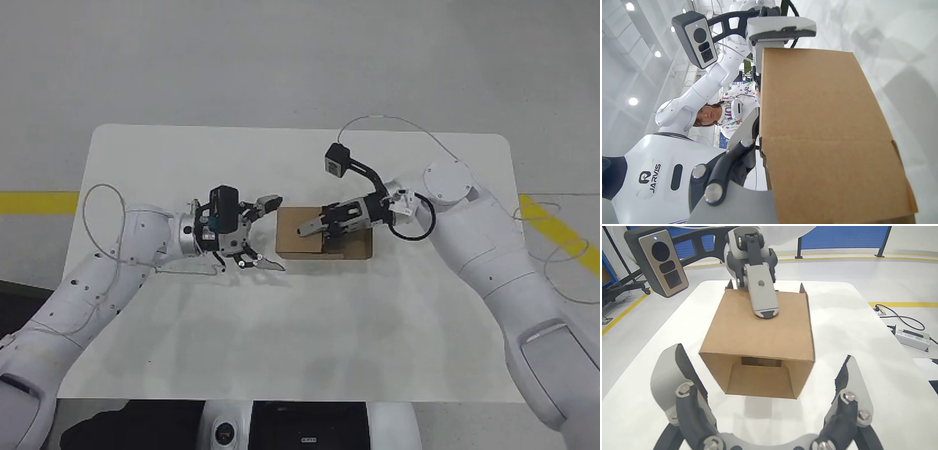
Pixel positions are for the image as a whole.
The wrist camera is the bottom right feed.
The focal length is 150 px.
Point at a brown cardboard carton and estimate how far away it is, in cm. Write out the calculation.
Position in the image: (760, 337)
Edges: (700, 347), (813, 341)
Size in the image = sqrt((813 - 700)^2 + (347 - 341)^2) = 113 px
True size: about 7.9 cm
Distance from the camera = focal length * true size / size in the image = 150 * 7.9 / 113 = 10.5 cm
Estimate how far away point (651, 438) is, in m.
0.20
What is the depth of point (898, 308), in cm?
147.6
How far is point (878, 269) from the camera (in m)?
2.23
